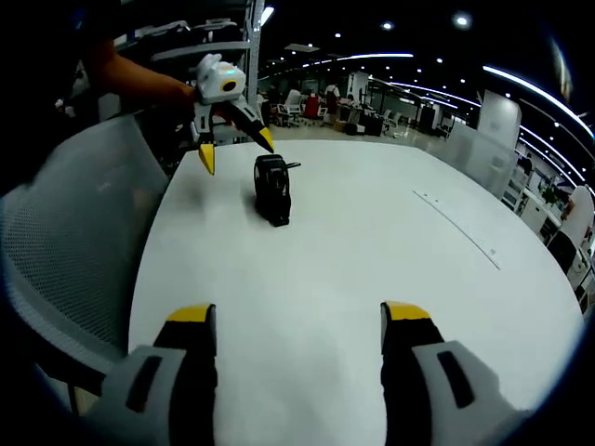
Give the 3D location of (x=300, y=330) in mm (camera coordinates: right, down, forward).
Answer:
(1, 102, 168)

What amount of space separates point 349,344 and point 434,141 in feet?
18.871

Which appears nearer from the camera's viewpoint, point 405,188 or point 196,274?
point 196,274

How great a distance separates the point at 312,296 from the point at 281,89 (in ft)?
19.508

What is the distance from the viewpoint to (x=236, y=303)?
185mm

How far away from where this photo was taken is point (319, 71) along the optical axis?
15.119 feet

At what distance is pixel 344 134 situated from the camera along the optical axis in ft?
12.643

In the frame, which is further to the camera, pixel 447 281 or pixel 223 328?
pixel 447 281

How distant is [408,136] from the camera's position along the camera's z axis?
423.9 centimetres

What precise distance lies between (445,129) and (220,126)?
5994mm

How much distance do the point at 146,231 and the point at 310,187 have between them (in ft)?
1.110

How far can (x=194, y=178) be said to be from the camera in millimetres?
409

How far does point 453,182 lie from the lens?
0.585 meters

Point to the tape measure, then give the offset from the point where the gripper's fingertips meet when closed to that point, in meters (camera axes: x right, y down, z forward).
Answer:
(272, 190), offset (-0.043, -0.110, 0.155)

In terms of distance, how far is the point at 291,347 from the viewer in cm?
15.3

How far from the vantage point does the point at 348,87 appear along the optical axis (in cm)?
457.5

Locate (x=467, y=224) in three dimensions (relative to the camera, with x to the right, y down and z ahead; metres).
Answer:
(0.404, 0.002, 0.348)
